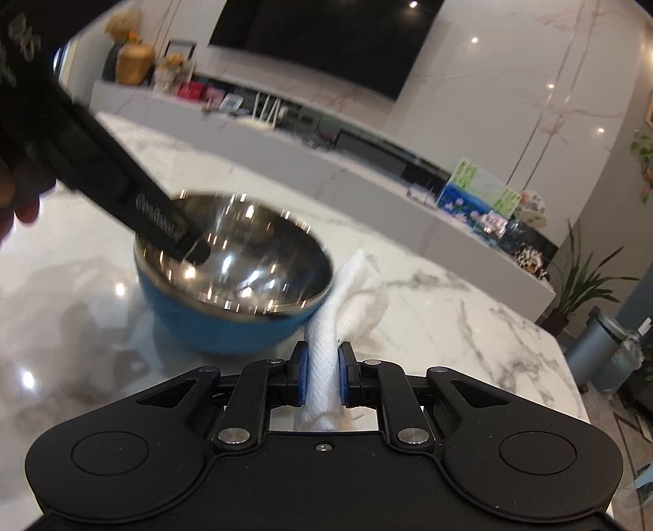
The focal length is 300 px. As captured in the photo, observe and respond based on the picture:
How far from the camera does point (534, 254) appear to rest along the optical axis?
1.263 meters

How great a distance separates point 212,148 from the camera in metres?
1.395

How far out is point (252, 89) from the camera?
1.456 meters

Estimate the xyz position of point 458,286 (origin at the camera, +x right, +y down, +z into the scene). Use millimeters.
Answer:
(205, 17, 435)

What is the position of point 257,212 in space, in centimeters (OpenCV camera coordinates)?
(-4.7, -4.4, 20.9)

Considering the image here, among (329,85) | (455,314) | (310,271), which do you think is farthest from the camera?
(329,85)

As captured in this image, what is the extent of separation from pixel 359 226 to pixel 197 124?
135.3 centimetres

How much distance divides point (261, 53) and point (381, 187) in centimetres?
97.3

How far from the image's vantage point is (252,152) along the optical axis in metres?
1.358

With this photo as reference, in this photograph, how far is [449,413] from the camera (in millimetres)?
69

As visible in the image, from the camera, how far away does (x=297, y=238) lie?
19.8 cm

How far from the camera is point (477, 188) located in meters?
1.327

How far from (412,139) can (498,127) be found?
453 mm

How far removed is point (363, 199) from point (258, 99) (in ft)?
2.675

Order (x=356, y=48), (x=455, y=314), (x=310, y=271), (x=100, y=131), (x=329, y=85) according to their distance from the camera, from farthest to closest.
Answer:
(x=329, y=85) → (x=356, y=48) → (x=455, y=314) → (x=310, y=271) → (x=100, y=131)

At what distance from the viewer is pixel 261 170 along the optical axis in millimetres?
1383

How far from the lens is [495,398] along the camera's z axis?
0.069 metres

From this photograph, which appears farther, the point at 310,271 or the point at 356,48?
the point at 356,48

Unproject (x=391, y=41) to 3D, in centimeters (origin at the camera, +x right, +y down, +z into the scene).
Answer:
(30.9, -108.0, 108.3)

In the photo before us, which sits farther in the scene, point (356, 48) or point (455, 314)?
point (356, 48)

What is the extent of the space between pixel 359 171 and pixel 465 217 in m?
0.564

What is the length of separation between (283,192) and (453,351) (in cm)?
33.3

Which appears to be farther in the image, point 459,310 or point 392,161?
point 392,161
